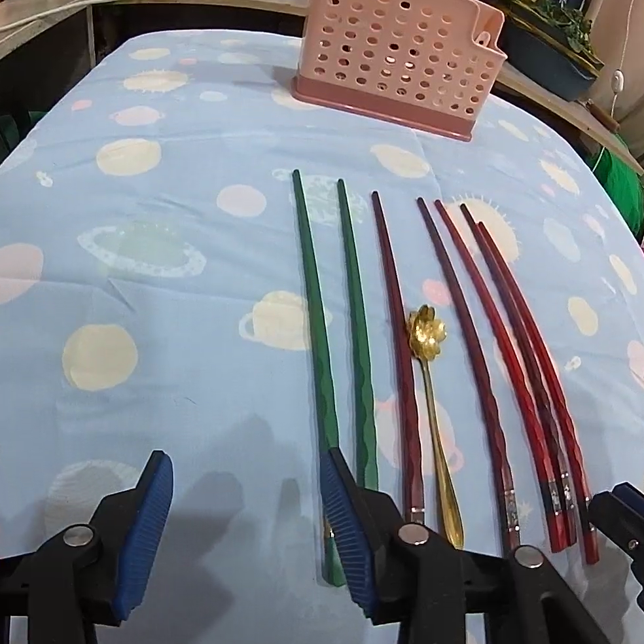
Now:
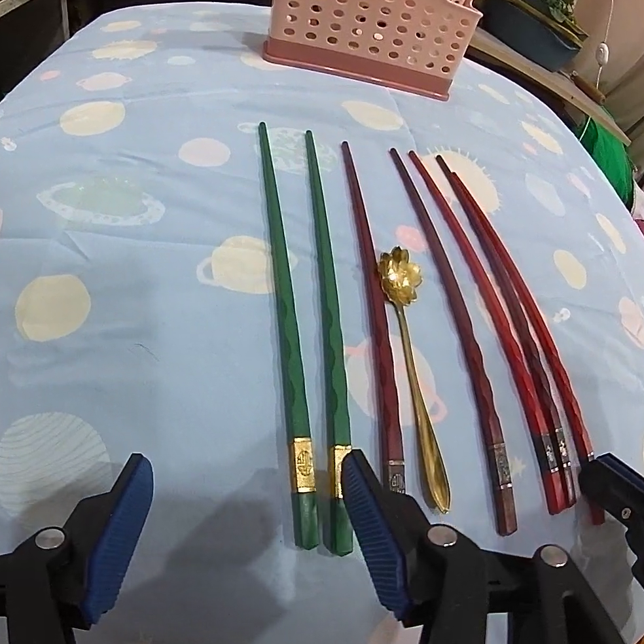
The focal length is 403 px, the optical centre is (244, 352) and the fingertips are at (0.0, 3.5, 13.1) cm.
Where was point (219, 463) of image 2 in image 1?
[257, 510]
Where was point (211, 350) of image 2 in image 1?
[252, 405]
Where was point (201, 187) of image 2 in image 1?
[239, 238]
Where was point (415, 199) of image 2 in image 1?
[441, 252]
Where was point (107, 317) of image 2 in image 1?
[153, 370]
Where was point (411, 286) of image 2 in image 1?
[436, 342]
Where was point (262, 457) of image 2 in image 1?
[297, 506]
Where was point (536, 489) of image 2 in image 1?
[541, 530]
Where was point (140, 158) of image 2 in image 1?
[178, 203]
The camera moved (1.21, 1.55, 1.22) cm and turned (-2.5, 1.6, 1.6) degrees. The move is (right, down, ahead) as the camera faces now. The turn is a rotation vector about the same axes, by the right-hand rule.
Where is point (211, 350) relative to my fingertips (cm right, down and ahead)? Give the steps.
In image 1: (252, 405)
Lens distortion: small
Corrected for the turn = (252, 405) rotated by (2.5, -1.6, -1.6) degrees = (242, 387)
Disparity in y = 387 − 350 = 37 px
Pixels from centre = 387 − 352 = 35 px
Depth = (focal length × move down − pixels from centre × move ahead) / disparity = (403 × 1.55 − 35 × 1.22) / 37 = (624.65 − 42.7) / 37 = 581.95 / 37 = 15.7 cm
Right of the camera = (x − centre x) × depth / focal length = (211 − 244) × 15.7 / 403 = -1.3 cm
Down from the camera = (y − centre y) × depth / focal length = (350 − 352) × 15.7 / 403 = -0.1 cm
Offset = (right, down, depth) − fingertips = (-1.3, -0.1, 15.7) − (0.0, 3.5, 13.1) = (-1.3, -3.6, 2.6) cm
Between the fingers? no
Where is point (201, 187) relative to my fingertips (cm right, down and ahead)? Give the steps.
In image 1: (239, 238)
Lens distortion: too large to triangulate
Depth by eye ≈ 19.8 cm
Right of the camera ≈ -2.3 cm
Down from the camera ≈ -8.7 cm
Offset = (right, down, depth) − fingertips = (-2.3, -8.7, 19.8) − (0.0, 3.5, 13.1) = (-2.3, -12.2, 6.7) cm
Between the fingers? no
